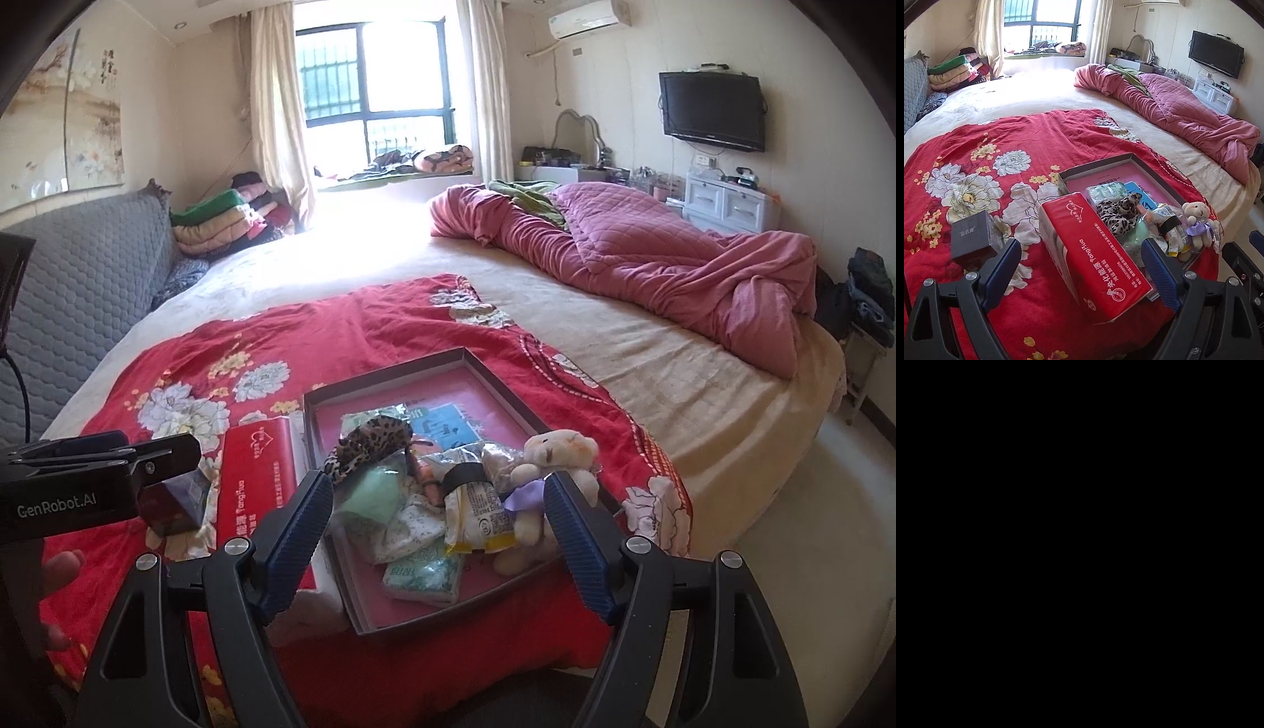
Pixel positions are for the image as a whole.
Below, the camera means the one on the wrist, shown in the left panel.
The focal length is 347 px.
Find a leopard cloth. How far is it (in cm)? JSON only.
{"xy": [370, 443], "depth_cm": 27.9}
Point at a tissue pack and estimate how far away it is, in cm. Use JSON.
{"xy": [423, 577], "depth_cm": 21.2}
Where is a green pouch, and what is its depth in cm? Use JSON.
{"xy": [373, 487], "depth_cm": 25.1}
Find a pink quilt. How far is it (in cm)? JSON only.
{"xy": [662, 264], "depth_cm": 60.8}
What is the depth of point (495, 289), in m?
0.74
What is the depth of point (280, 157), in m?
2.01
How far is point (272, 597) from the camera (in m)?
0.07
